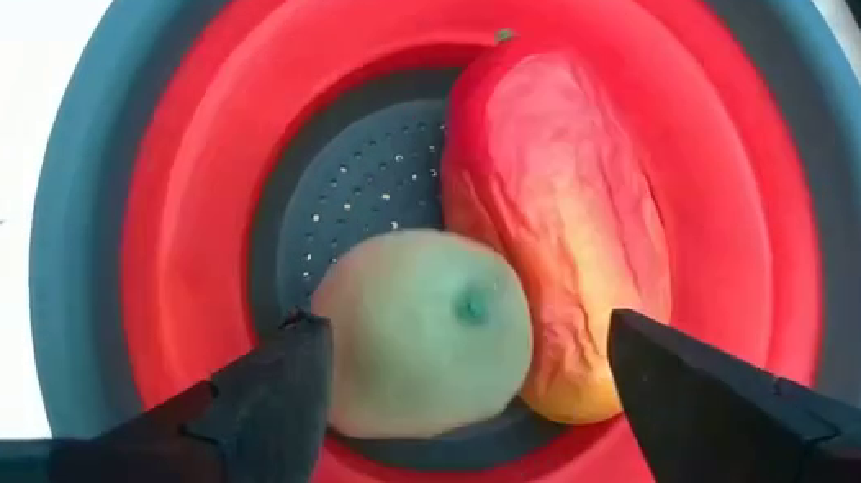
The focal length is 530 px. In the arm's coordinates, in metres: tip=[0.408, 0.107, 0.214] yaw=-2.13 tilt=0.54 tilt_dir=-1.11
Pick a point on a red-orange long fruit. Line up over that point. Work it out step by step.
Red-orange long fruit: pixel (563, 216)
Spot straight below the gripper: (447, 324)
Offset right in the picture ≈ 0.034 m
Offset up in the picture ≈ 0.027 m
Picture right, in the arm's axes = (cos(yaw), sin(yaw)) = (cos(-2.13), sin(-2.13)) = (-0.531, -0.848)
Picture up, in the arm's axes = (-sin(yaw), cos(yaw)) = (0.848, -0.531)
Move = offset right × picture right + offset up × picture up = 0.034 × (-0.531, -0.848) + 0.027 × (0.848, -0.531) = (0.005, -0.043) m
Target = tip + move = (0.408, 0.107) + (0.005, -0.043) = (0.413, 0.064) m
Length of the move = √(0.005² + (-0.043)²) = 0.043 m
Lined up before the move (within 0.02 m)? 0.043 ≥ 0.02, so no
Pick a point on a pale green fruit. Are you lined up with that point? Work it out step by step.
Pale green fruit: pixel (424, 329)
Spot straight below the gripper: (447, 324)
Offset right in the picture ≈ -0.005 m
Offset up in the picture ≈ -0.001 m
Picture right, in the arm's axes = (cos(yaw), sin(yaw)) = (cos(-2.13), sin(-2.13)) = (-0.531, -0.848)
Picture up, in the arm's axes = (-sin(yaw), cos(yaw)) = (0.848, -0.531)
Move = offset right × picture right + offset up × picture up = -0.005 × (-0.531, -0.848) + (-0.001) × (0.848, -0.531) = (0.002, 0.005) m
Target = tip + move = (0.408, 0.107) + (0.002, 0.005) = (0.410, 0.112) m
Length of the move = √(0.002² + 0.005²) = 0.005 m
Lined up (within 0.02 m)? 0.005 < 0.02, so yes
